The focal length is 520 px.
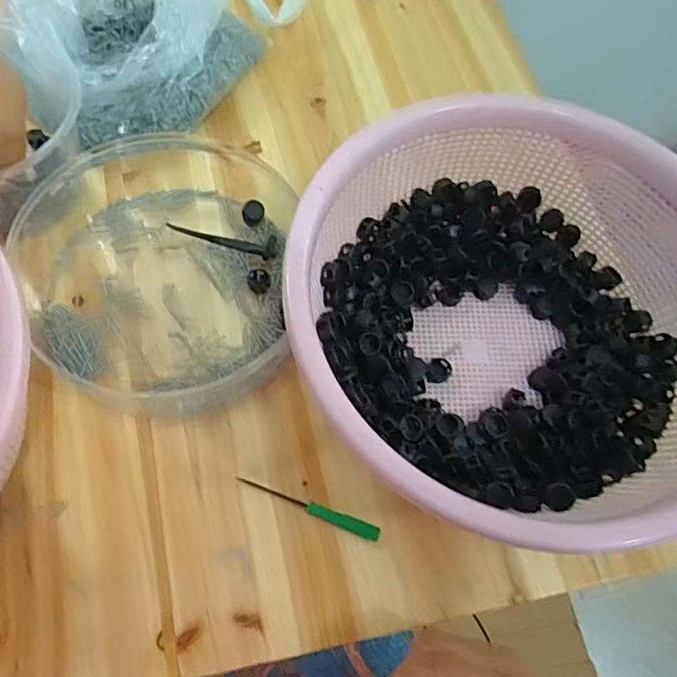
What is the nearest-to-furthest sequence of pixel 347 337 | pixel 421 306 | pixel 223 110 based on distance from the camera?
1. pixel 347 337
2. pixel 421 306
3. pixel 223 110

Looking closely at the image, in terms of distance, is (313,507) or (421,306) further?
(421,306)

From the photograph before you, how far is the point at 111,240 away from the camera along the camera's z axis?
0.400 meters

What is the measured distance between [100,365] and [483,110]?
305mm

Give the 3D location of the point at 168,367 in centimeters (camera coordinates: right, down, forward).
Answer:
(-12.1, 2.1, 36.0)

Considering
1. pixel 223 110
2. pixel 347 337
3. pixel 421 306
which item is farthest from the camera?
pixel 223 110

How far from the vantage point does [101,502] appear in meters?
0.322

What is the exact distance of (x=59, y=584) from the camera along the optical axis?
0.300 metres

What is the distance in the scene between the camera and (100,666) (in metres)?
0.283

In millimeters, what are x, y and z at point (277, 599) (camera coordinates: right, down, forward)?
(-39, 162, 310)

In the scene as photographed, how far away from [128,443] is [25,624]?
0.397 feet

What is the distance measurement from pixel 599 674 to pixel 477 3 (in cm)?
112.4

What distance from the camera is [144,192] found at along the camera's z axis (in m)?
0.427

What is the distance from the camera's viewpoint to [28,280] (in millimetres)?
379

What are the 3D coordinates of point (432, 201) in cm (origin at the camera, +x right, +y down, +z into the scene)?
(6.8, -10.0, 40.5)

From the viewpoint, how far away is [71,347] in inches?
13.92

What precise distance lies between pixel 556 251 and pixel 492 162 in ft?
0.275

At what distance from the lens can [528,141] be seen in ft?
1.265

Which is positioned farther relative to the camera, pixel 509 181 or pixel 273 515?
pixel 509 181

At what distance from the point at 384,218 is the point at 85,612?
327mm

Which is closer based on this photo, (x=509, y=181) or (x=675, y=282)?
(x=675, y=282)

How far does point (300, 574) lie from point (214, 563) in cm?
5.4

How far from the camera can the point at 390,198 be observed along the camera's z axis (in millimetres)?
397
